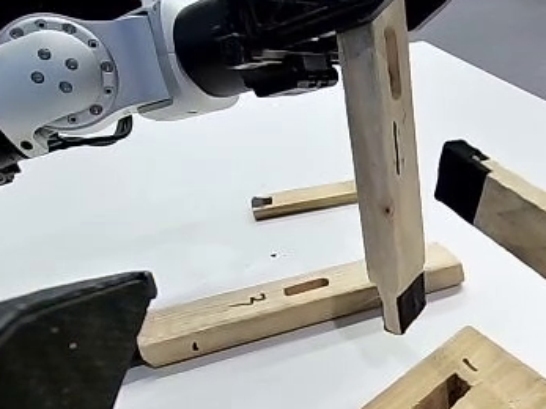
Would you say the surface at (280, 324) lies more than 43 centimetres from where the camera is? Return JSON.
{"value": false}
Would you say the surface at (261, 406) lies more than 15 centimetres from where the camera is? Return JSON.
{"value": true}
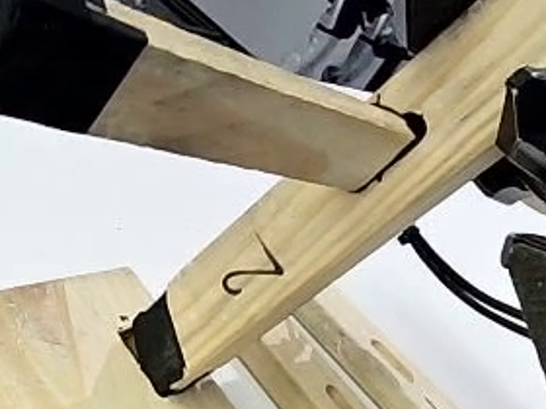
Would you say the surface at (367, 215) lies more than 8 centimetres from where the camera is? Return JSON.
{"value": true}
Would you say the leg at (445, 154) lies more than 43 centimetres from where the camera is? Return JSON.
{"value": false}
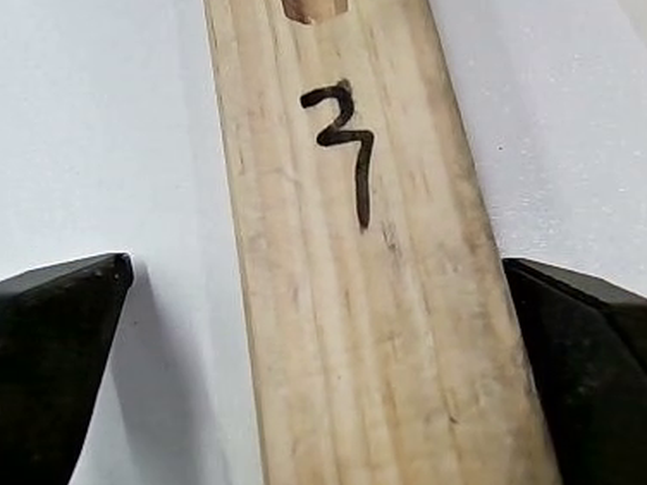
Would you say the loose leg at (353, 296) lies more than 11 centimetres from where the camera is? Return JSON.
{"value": false}
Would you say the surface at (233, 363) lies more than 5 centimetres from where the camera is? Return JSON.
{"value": true}
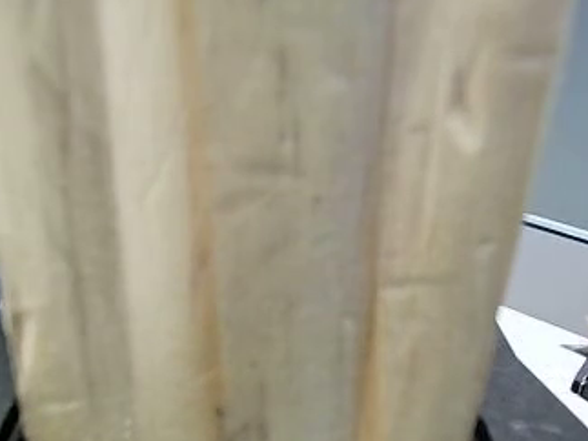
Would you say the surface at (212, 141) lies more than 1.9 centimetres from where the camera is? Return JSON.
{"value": true}
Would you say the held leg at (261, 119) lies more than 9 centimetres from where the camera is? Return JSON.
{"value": false}
